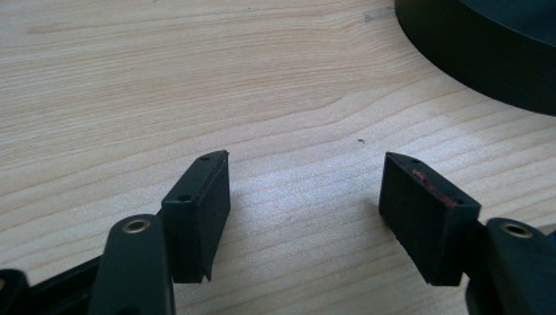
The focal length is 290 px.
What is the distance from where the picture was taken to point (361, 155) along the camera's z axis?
0.390ft

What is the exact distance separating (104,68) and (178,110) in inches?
1.99

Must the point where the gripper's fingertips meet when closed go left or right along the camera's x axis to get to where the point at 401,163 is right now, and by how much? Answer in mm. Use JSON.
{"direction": "right", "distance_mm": 26}

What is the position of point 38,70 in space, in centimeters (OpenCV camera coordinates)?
(-12.1, -4.4, 14.2)

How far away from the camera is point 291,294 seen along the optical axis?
3.63 inches

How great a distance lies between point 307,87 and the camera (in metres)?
0.138

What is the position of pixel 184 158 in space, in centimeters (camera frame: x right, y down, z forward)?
(-3.9, 0.0, 11.7)

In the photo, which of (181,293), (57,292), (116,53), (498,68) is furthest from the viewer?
(116,53)

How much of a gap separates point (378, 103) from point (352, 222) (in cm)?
6.0

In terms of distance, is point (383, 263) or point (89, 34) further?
point (89, 34)

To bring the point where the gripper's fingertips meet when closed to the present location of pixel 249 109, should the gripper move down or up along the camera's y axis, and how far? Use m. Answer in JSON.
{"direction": "up", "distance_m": 0.030}

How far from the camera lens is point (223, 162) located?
0.087 meters

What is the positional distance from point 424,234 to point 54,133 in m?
0.147

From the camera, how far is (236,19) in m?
0.164

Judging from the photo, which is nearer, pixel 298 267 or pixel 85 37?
pixel 298 267

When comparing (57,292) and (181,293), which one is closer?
(57,292)

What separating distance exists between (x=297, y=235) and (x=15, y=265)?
97 millimetres

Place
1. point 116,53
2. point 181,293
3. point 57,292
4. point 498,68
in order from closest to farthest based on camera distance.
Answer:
point 57,292 < point 181,293 < point 498,68 < point 116,53

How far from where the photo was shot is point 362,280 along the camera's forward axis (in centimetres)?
9.4

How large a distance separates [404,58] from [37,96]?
18.2cm

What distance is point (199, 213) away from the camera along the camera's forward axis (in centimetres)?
6.6

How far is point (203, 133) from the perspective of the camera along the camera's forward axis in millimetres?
124

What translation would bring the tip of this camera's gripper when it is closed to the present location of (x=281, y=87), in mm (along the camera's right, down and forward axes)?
(-8, -41, 24)

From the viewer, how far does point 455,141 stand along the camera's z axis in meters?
0.122

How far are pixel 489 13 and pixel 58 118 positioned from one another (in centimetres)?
23.3

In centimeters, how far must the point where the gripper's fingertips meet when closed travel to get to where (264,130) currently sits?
2.7

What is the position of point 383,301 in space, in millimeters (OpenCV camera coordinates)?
(34, 46, 91)
